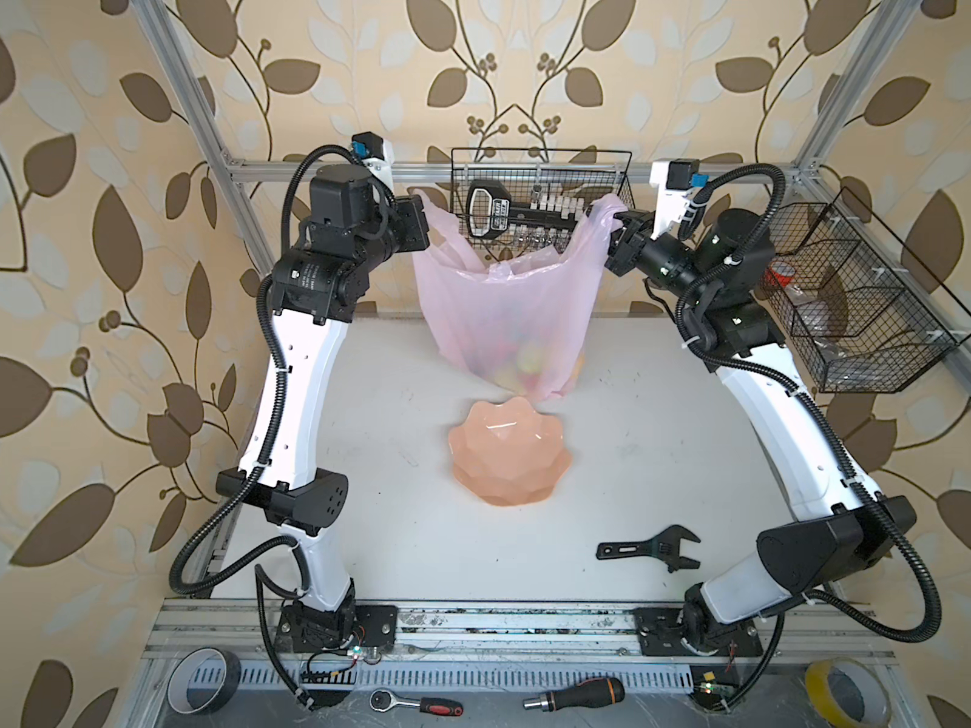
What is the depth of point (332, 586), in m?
0.63
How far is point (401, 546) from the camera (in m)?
0.96
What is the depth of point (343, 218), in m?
0.46
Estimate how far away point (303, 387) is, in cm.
44.8
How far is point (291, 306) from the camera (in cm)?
44.8
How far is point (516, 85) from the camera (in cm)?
82.0
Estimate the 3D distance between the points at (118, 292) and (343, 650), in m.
0.67
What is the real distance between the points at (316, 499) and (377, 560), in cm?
50.8
